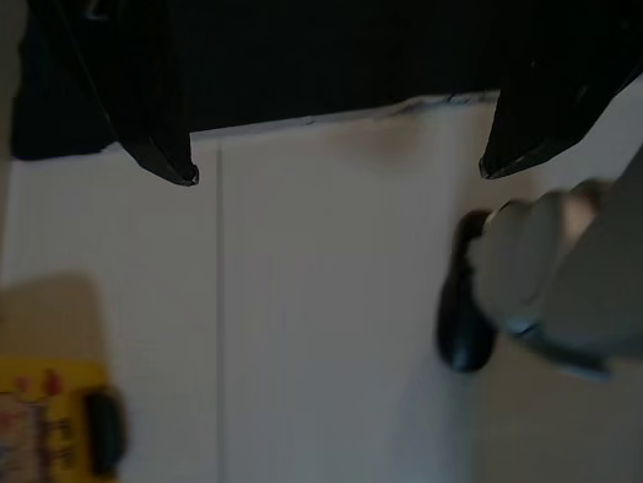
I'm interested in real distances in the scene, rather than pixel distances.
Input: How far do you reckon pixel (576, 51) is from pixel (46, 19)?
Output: 3.1 inches
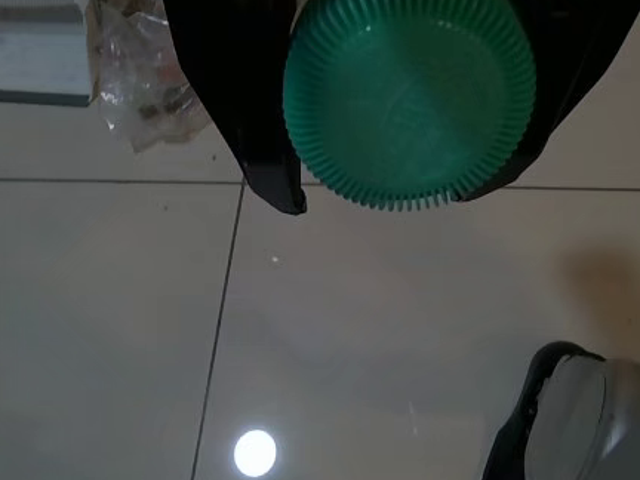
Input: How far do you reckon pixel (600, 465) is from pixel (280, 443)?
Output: 15.6 inches
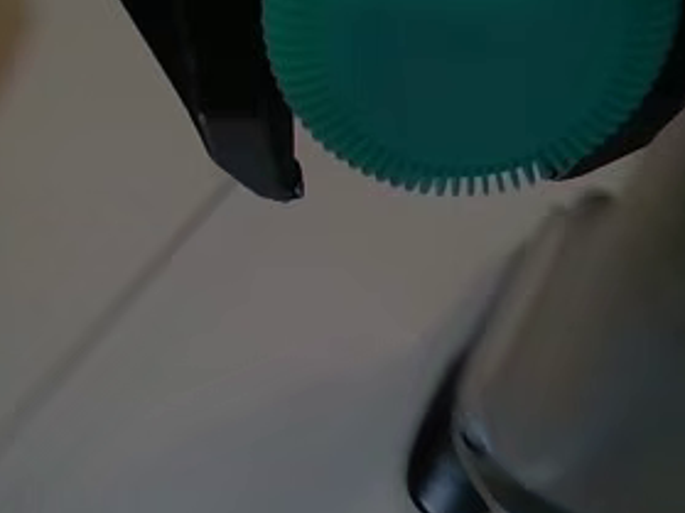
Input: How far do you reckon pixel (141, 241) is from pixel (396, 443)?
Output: 7.8 inches
